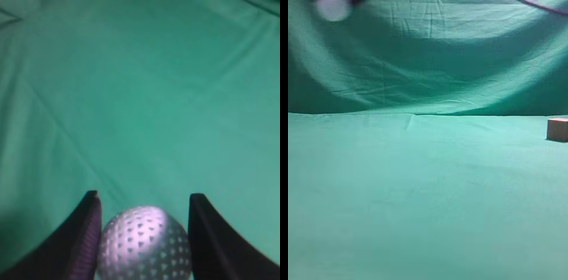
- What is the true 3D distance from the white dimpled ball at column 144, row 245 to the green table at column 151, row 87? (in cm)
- Close to 35.8 cm.
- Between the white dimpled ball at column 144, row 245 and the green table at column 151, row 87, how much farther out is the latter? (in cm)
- The gap is 33.8 cm.
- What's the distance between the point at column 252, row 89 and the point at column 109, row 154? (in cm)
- approx 21.9 cm
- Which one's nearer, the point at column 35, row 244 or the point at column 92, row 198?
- The point at column 92, row 198 sits closer.
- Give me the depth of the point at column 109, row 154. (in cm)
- Around 39.0 cm.
